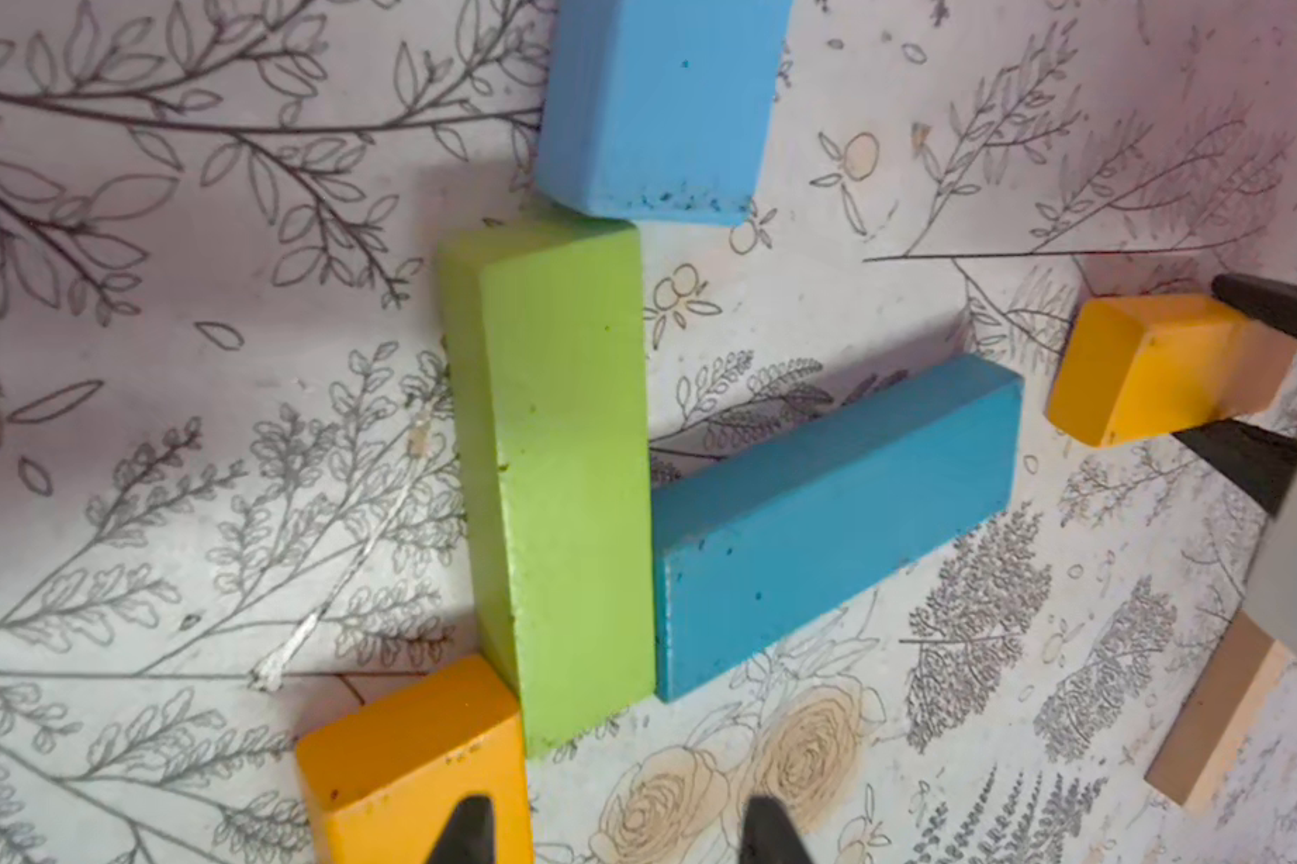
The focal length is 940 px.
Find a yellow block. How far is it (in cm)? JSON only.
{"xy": [424, 747], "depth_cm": 12.8}
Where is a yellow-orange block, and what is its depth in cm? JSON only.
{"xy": [1173, 360], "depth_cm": 21.8}
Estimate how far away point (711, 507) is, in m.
0.151
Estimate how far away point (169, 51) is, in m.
0.098
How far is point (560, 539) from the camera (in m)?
0.131
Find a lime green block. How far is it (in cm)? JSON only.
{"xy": [545, 279], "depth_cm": 11.9}
